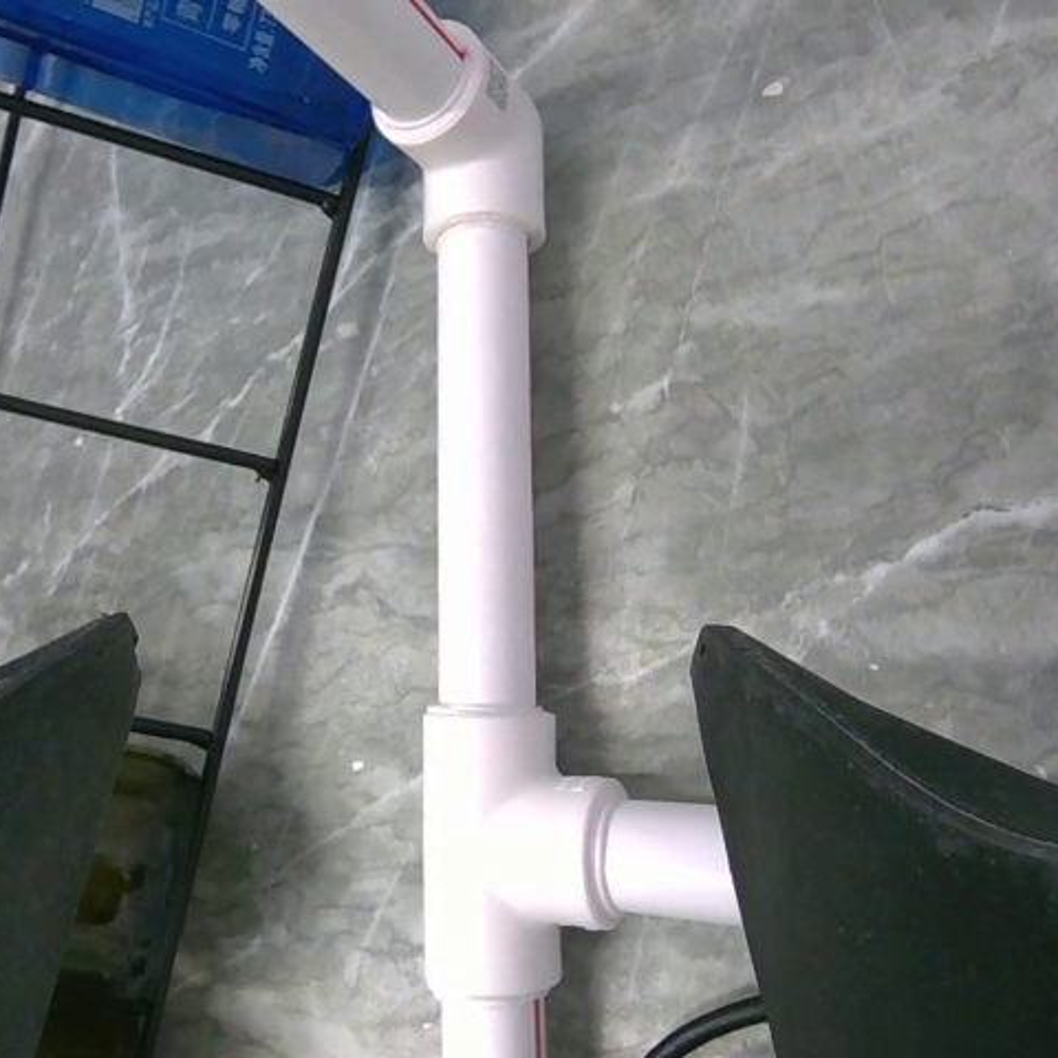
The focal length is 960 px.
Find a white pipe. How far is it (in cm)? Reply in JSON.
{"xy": [666, 854], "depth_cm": 20.7}
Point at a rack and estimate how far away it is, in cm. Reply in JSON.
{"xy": [270, 468], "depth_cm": 29.6}
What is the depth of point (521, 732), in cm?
23.0
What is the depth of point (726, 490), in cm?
23.9
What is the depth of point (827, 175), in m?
0.236
